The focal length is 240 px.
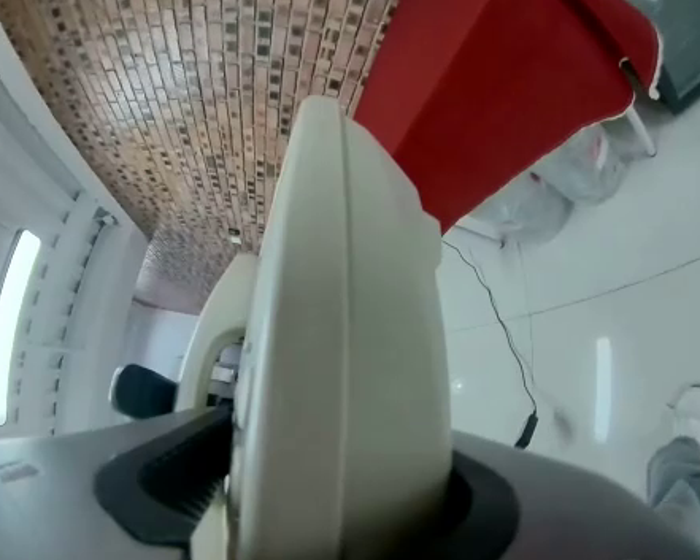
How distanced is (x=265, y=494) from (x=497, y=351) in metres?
1.116

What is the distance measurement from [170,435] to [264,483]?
1.37 inches

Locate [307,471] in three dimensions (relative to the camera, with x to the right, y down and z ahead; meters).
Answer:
(-0.008, 0.044, 0.045)

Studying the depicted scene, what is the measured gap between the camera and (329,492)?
0.146ft

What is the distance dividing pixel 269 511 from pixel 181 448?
0.033 m

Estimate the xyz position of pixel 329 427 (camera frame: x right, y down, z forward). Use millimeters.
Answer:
(-4, 35, 51)

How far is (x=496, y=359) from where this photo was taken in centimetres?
92.5

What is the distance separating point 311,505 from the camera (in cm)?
4.2

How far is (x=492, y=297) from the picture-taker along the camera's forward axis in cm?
98.6

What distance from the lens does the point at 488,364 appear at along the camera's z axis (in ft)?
3.125

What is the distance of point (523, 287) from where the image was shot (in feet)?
2.816

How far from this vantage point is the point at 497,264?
3.208 ft

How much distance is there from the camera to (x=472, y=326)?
3.498ft

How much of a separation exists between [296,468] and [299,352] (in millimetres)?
28

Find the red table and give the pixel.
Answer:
(499, 65)
